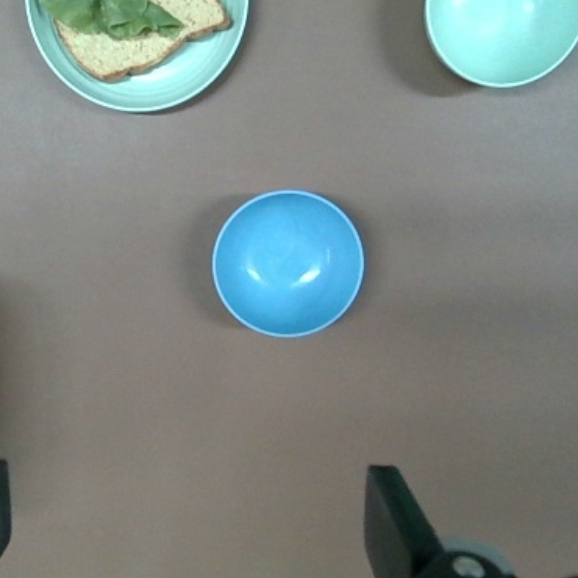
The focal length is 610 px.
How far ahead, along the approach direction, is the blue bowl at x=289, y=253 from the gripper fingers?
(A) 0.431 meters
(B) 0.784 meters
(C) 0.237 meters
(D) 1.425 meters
A
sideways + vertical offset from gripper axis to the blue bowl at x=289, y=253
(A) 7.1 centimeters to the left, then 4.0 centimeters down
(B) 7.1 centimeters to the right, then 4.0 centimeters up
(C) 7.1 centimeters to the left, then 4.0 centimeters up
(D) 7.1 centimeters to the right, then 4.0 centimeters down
B
